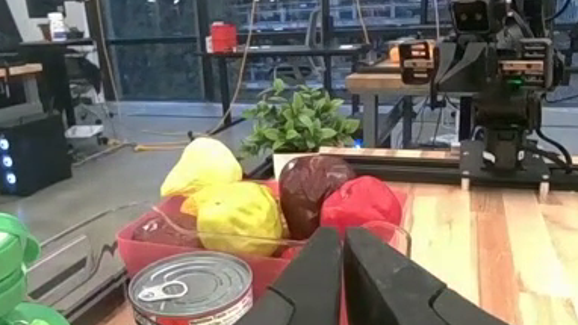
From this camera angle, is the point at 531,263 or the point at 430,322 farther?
the point at 531,263

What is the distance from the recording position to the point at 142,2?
17.355 ft

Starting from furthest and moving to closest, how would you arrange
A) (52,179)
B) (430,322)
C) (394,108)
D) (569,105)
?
(569,105) > (52,179) > (394,108) > (430,322)

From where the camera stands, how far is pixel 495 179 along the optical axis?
2.293ft

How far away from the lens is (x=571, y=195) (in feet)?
2.182

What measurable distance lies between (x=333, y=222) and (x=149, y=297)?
0.153m

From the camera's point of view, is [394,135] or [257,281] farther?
[394,135]

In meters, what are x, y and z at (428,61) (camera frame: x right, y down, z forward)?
(0.179, -0.130, 0.623)

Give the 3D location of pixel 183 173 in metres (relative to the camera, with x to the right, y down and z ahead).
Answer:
(-0.115, 0.012, 0.542)

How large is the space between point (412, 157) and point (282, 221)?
43.1 cm

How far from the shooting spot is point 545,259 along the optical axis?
50.4cm

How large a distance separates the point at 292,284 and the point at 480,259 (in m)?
0.488

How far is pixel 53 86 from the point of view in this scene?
3.850 metres

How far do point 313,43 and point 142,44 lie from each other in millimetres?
1959

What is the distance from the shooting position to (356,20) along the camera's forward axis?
461.8 cm

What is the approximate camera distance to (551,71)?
0.525 metres

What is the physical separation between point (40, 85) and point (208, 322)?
3.899 meters

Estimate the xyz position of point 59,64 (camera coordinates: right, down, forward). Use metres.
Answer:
(-1.810, -0.778, 3.897)

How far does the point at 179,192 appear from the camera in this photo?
54.2cm

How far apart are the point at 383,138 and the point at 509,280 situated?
6.942 feet

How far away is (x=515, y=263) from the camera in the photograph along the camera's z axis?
0.500 m

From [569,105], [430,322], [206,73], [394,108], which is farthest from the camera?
[206,73]

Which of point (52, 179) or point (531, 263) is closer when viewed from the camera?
point (531, 263)
